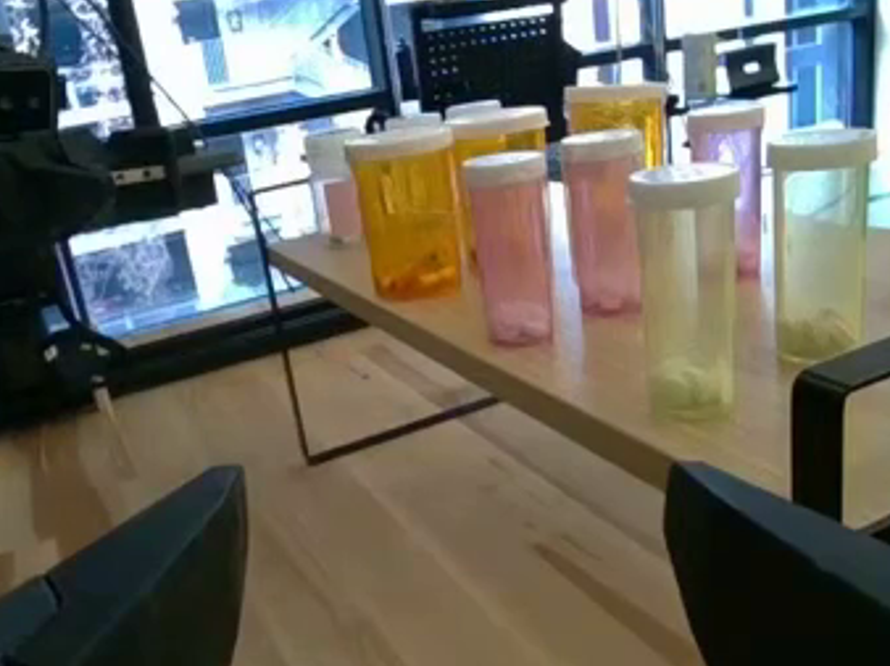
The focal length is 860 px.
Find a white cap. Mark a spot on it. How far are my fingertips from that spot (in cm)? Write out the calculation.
Where the fingertips would meet: at (471, 501), depth ~ 10.9 cm
White cap: at (672, 188), depth ~ 19.9 cm
Ahead = object depth - fingertip depth = 19.9 - 10.9 = 9.0 cm
Right of the fingertips ~ 5.6 cm
Down from the fingertips ~ -5.8 cm
Distance = sqrt(ahead**2 + right**2 + down**2) = sqrt(9.0**2 + 5.6**2 + (-5.8)**2) = 12.1 cm
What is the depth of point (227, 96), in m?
3.636
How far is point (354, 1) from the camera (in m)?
3.720
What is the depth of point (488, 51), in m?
2.550
